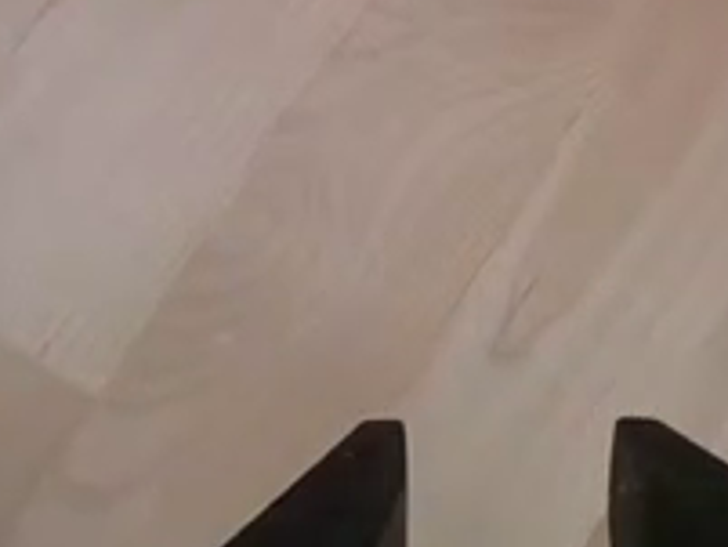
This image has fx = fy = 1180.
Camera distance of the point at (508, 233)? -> 22.5 centimetres
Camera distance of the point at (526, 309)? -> 22.5 centimetres
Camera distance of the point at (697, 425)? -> 23.0 centimetres
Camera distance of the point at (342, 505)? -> 8.5 centimetres
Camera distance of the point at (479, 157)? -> 22.5 centimetres
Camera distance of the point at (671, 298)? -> 23.0 centimetres
